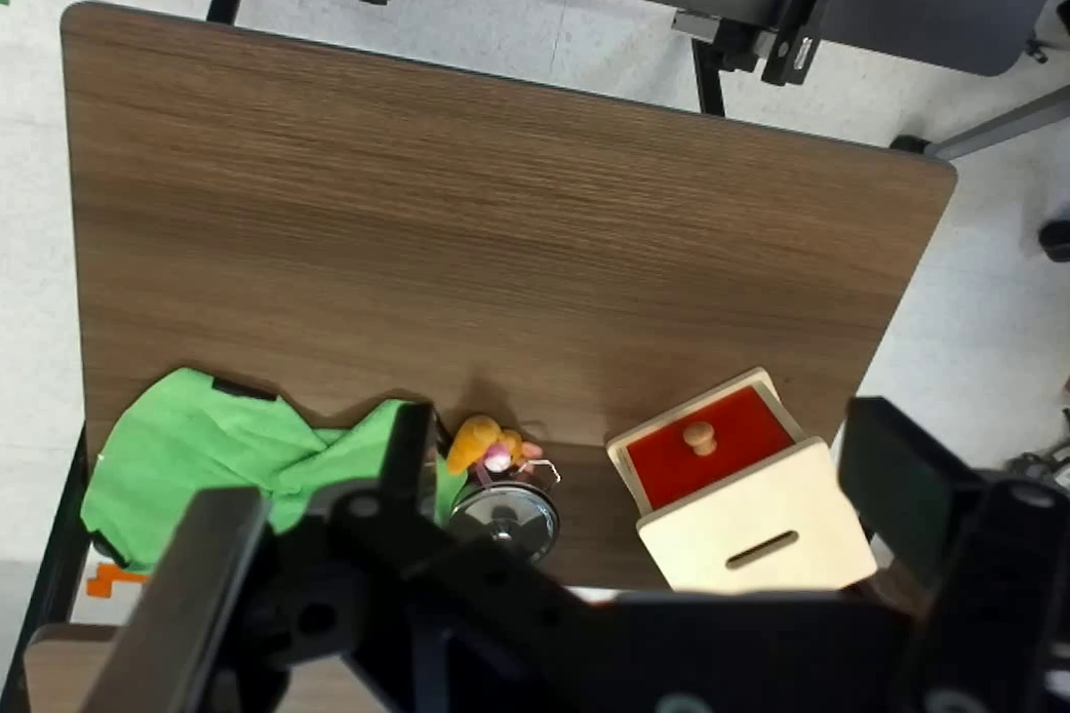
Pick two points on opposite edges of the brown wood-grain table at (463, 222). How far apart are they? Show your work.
True size ≈ 63.6 cm
Edge pixels: (73, 228), (940, 216)
Apparent size = √((940 - 73)² + (228 - 216)²) = 867 px
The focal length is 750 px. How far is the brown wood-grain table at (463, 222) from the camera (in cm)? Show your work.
Depth = focal length × true size / apparent size = 750 × 63.6 / 867 = 55.0 cm
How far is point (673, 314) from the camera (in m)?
0.596
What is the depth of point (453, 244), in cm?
55.8
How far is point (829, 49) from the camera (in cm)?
118.0
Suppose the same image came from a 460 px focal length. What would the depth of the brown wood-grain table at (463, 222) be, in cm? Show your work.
Depth = focal length × true size / apparent size = 460 × 63.6 / 867 = 33.7 cm
